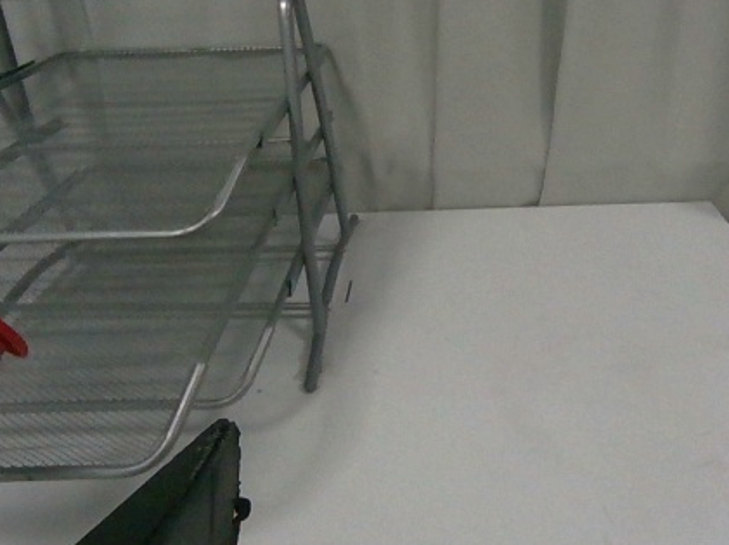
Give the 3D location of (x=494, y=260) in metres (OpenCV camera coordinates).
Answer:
(0.123, -0.011, 0.642)

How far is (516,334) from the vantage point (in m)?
0.54

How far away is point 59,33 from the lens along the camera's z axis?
653mm

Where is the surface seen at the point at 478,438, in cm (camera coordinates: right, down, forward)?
(7.6, 11.0, 45.2)

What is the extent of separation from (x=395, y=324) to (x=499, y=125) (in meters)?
0.24

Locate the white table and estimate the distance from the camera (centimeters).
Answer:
(575,362), 50.9 centimeters

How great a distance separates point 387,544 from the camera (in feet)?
1.28

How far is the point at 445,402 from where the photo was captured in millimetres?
485

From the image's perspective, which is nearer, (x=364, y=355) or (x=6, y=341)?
(x=6, y=341)

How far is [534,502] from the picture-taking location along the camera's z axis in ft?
1.32

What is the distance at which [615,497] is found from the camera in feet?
1.31

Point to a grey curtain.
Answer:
(629, 16)

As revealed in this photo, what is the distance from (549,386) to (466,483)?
4.31 inches

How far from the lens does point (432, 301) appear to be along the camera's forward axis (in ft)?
1.95

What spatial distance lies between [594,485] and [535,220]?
349 mm

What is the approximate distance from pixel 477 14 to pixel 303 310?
0.30m

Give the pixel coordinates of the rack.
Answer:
(108, 139)

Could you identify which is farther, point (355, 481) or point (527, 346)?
point (527, 346)

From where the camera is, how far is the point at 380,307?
1.942ft

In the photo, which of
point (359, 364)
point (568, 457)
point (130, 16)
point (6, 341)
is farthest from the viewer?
point (130, 16)
